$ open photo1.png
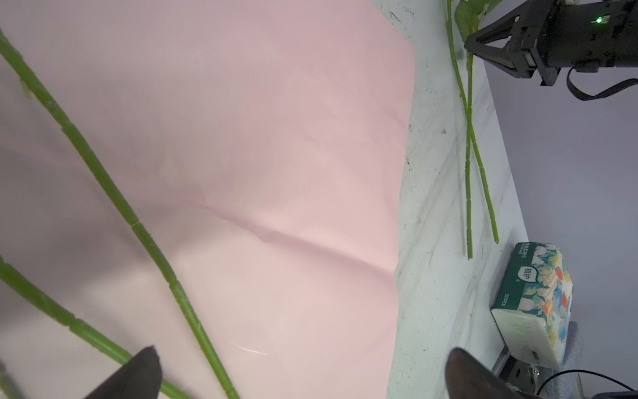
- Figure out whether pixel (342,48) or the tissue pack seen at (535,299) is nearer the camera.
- pixel (342,48)
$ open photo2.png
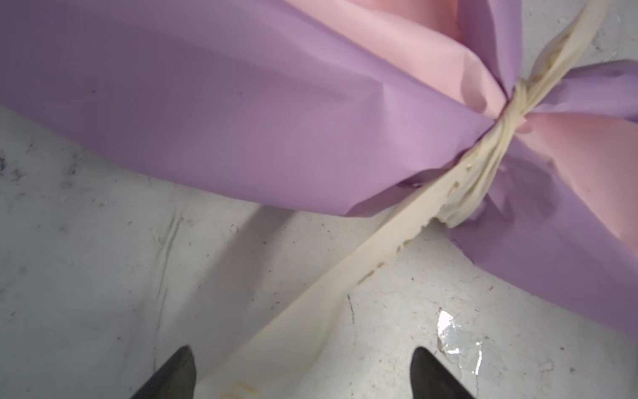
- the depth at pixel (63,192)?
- about 13.3 cm
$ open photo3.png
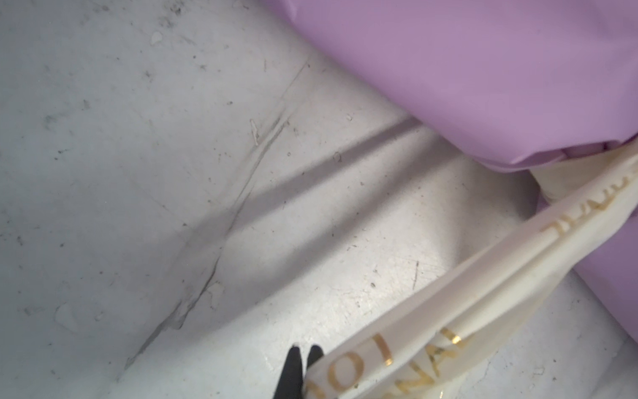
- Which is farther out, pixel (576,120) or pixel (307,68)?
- pixel (307,68)
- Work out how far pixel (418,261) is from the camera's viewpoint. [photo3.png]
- about 14.3 cm
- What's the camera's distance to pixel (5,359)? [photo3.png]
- about 10.1 cm
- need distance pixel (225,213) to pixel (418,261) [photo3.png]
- about 9.4 cm
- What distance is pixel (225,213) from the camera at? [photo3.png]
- about 11.8 cm
